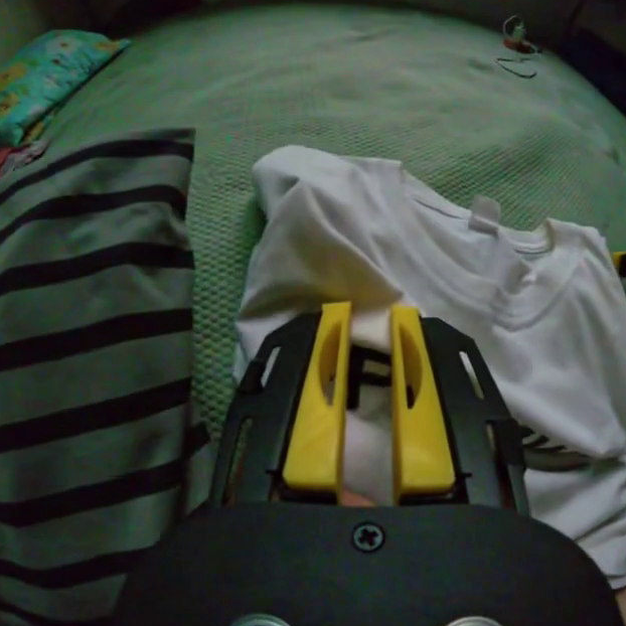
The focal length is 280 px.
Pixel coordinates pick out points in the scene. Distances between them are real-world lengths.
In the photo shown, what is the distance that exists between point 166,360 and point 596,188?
56.6 centimetres

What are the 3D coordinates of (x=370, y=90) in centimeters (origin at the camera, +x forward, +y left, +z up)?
(33.5, -6.6, 32.4)

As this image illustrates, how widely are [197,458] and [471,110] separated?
20.73 inches

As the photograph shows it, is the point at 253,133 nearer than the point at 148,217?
No

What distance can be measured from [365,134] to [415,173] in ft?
0.265

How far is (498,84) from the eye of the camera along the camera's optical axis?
393mm

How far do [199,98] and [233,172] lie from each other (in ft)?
0.688

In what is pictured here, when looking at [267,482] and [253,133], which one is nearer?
[267,482]

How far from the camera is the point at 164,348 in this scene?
14.1 cm

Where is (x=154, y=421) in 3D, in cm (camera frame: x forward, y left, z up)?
(12.5, 8.0, -5.1)

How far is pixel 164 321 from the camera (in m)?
0.144

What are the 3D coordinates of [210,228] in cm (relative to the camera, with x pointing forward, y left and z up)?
(24.1, 9.2, 7.3)

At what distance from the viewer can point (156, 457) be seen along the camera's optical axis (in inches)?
4.72

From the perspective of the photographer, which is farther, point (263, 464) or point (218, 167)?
point (218, 167)

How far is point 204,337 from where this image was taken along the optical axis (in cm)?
20.8

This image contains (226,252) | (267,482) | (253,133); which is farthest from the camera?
(253,133)

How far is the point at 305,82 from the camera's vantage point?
342 millimetres

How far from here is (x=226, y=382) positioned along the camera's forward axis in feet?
0.643

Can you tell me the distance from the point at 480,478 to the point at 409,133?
0.357 meters

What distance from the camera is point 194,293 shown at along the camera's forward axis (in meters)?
0.219

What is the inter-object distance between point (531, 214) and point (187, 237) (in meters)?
0.337

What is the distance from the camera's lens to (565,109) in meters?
0.376

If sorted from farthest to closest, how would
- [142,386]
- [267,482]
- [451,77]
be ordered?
1. [451,77]
2. [142,386]
3. [267,482]
